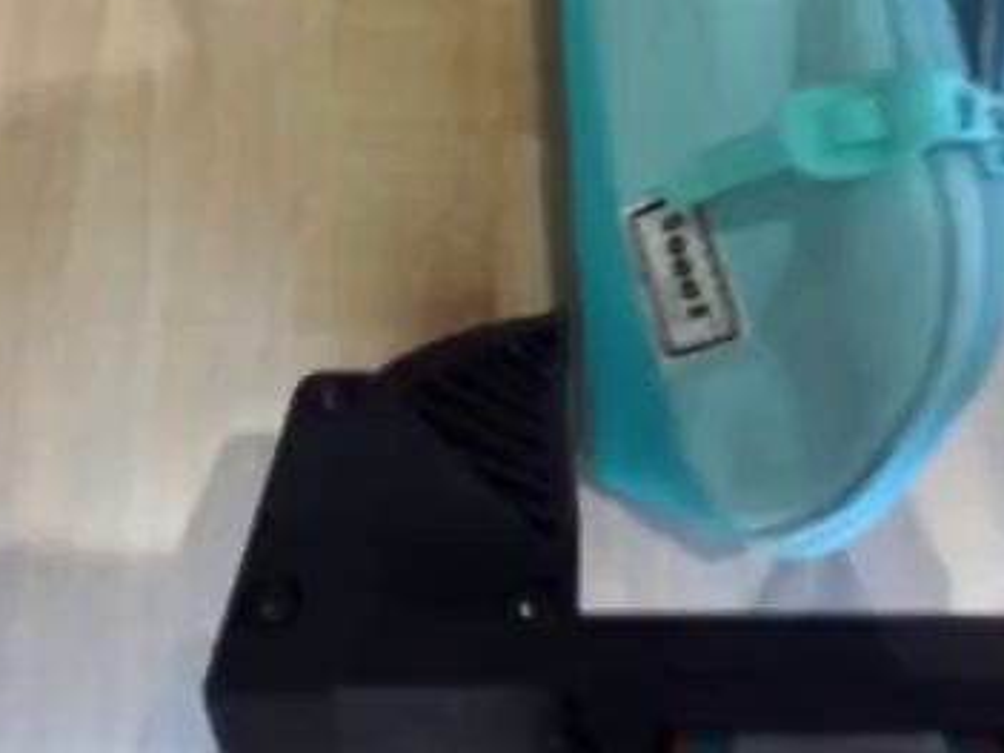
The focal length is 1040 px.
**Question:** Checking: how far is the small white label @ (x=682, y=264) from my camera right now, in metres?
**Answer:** 0.214

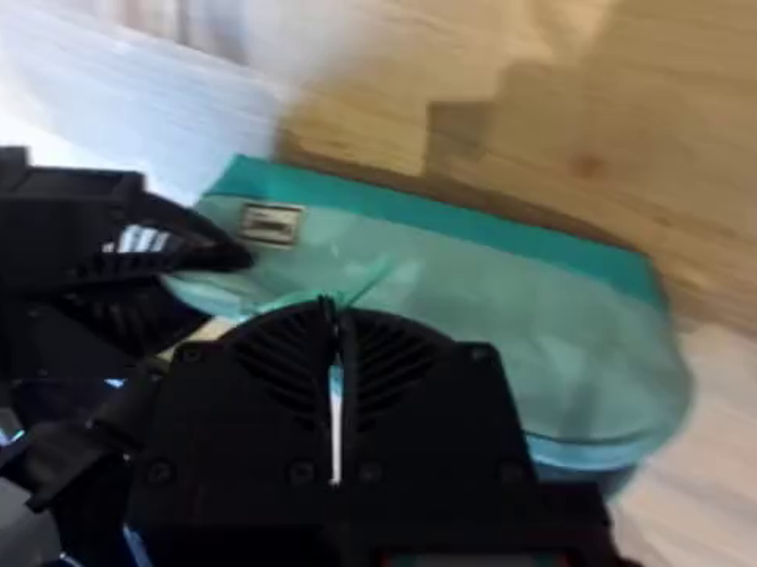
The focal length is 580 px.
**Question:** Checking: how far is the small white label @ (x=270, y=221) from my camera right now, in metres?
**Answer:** 0.267

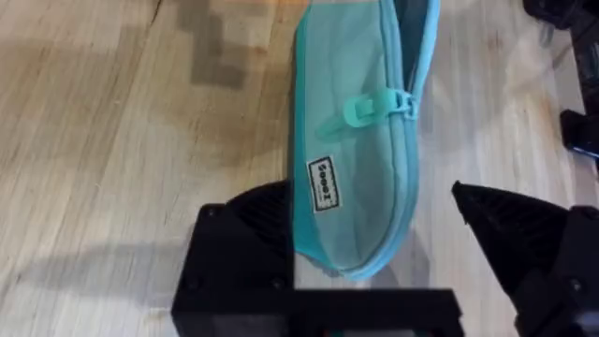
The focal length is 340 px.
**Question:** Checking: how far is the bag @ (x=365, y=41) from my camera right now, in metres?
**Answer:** 0.199

